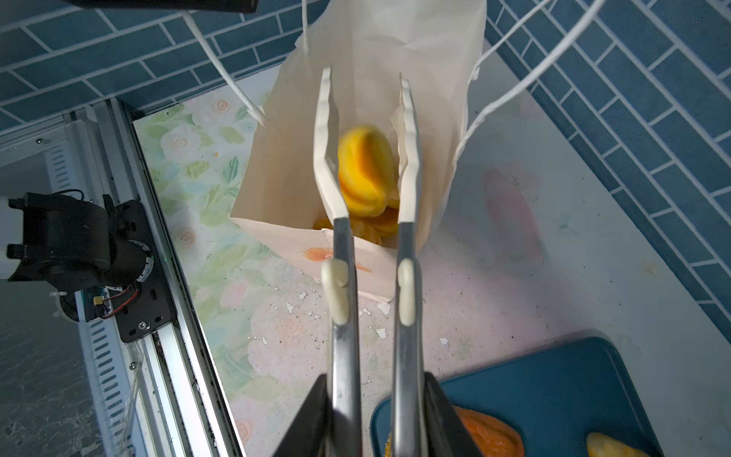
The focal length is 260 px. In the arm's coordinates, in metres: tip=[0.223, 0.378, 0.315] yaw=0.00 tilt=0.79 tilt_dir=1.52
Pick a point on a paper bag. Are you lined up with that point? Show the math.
Paper bag: pixel (379, 40)
Where the gripper would land, going straight down: (369, 387)
Gap right in the image: about 0.014 m
Gap up in the image: about 0.257 m
Image right, in the arm's axes = (cos(yaw), sin(yaw)) = (cos(0.00), sin(0.00)) = (1.000, 0.000)
Image up, in the arm's axes = (-sin(yaw), cos(yaw)) = (0.000, 1.000)
Move = gap right * image right + gap up * image up = 0.014 * (1.000, 0.000) + 0.257 * (0.000, 1.000) = (0.014, 0.257) m
Target = tip + move = (0.223, 0.378) + (0.014, 0.257) = (0.237, 0.635) m
Distance to move = sqrt(0.014^2 + 0.257^2) = 0.257 m
Lined up (within 0.02 m)? 0.257 >= 0.02, so no
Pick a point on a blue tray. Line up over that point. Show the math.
Blue tray: pixel (562, 394)
Where the gripper would land, going straight down: (369, 387)
Gap right in the image: about 0.291 m
Gap up in the image: about -0.063 m
Image right, in the arm's axes = (cos(yaw), sin(yaw)) = (cos(0.00), sin(0.00)) = (1.000, 0.000)
Image up, in the arm's axes = (-sin(yaw), cos(yaw)) = (0.000, 1.000)
Move = gap right * image right + gap up * image up = 0.291 * (1.000, 0.000) + (-0.063) * (0.000, 1.000) = (0.291, -0.063) m
Target = tip + move = (0.223, 0.378) + (0.291, -0.063) = (0.514, 0.315) m
Distance to move = sqrt(0.291^2 + (-0.063)^2) = 0.298 m
Lined up to begin with (within 0.02 m)? 0.298 >= 0.02, so no
